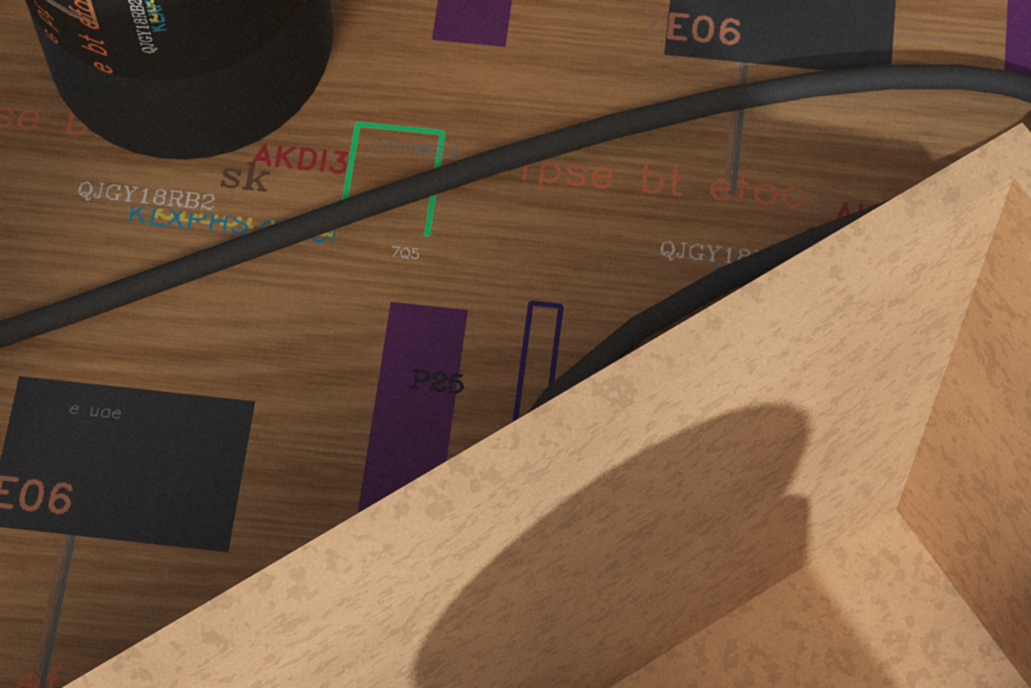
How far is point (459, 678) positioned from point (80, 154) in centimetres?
20.9

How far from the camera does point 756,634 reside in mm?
591

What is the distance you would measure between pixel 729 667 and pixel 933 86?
16.7 cm

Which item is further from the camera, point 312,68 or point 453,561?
point 312,68

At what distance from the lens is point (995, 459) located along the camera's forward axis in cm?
53.0

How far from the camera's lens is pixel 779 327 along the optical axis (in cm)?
44.5

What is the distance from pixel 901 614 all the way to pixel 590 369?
0.10 metres

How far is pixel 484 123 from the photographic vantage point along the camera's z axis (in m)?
0.65

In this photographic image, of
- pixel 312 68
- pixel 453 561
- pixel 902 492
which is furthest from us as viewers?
pixel 312 68

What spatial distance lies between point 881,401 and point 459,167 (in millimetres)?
160

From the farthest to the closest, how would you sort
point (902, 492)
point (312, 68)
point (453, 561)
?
point (312, 68), point (902, 492), point (453, 561)

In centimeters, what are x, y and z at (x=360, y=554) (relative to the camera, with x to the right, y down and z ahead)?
(-2.6, 3.5, 42.3)

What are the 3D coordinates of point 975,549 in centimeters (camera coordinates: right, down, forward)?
(10.4, 4.7, 56.9)

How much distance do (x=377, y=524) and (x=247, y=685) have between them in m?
0.04

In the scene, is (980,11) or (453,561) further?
(980,11)

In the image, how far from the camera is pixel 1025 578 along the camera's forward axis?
0.55 meters

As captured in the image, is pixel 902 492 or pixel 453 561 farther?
pixel 902 492

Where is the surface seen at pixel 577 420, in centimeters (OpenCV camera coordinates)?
(1.1, 1.3, 43.3)

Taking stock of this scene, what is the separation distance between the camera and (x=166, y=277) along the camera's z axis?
62.8 cm

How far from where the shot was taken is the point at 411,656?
48.0 centimetres

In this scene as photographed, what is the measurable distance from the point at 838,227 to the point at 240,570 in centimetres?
17.2

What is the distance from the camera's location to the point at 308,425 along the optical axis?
61.8 cm

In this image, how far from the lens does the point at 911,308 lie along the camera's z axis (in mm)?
481
